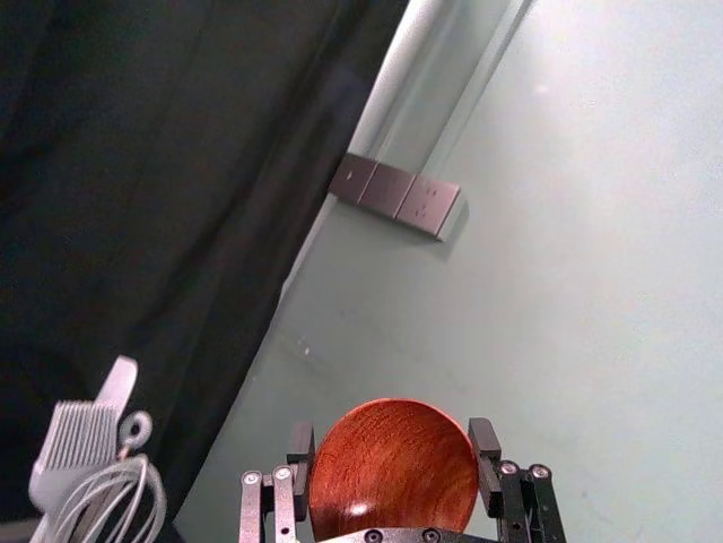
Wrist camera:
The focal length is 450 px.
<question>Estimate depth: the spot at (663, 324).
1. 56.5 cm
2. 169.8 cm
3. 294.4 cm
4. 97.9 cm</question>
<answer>1</answer>
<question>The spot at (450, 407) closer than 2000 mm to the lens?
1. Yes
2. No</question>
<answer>1</answer>
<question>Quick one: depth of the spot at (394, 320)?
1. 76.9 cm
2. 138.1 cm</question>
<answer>1</answer>
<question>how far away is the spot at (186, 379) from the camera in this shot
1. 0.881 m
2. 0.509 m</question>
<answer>1</answer>
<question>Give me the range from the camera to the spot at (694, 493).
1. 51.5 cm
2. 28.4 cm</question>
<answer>1</answer>
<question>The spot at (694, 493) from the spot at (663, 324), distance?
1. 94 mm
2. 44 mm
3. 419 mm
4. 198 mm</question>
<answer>4</answer>
